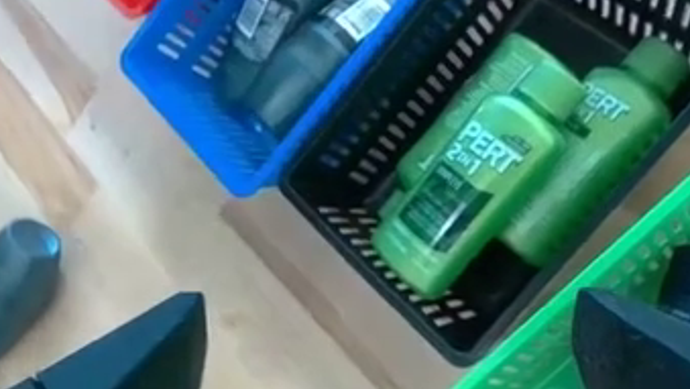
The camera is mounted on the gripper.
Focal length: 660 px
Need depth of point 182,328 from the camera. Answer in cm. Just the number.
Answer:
9.3
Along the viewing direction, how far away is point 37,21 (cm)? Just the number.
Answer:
45.6
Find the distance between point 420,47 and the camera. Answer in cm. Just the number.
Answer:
28.2
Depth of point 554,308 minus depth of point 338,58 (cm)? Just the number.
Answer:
-7.9
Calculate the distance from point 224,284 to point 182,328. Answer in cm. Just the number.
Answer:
26.1
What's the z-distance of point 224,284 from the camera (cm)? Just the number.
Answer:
34.9
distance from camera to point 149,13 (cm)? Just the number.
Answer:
32.1
